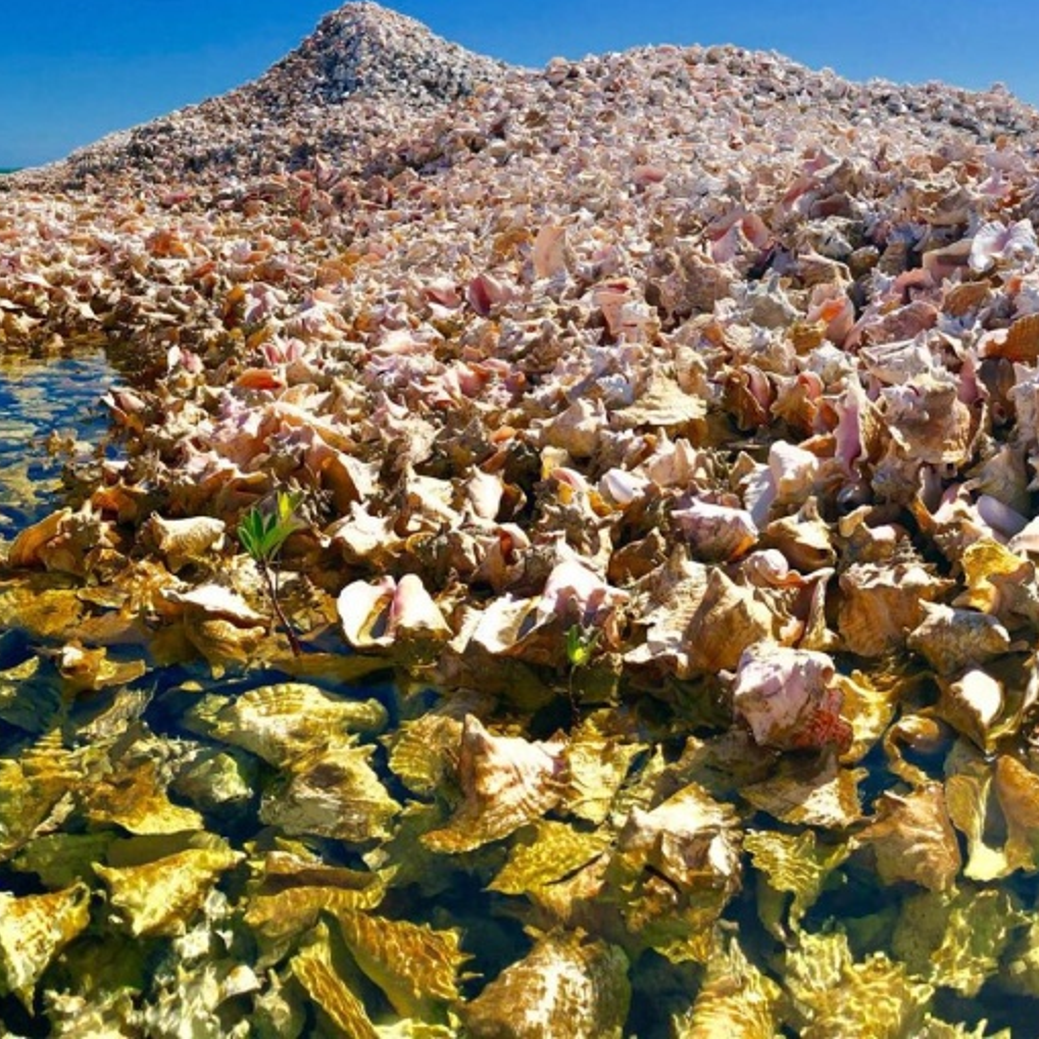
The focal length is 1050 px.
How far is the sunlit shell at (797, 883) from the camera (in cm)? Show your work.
Edge pixels: (742, 847), (852, 847)
True span ≈ 20.6 cm
Span in pixels = 852 - 742 = 110 px
Depth = focal length · true span / span in pixels = 1050 · 20.6 / 110 = 196.6 cm
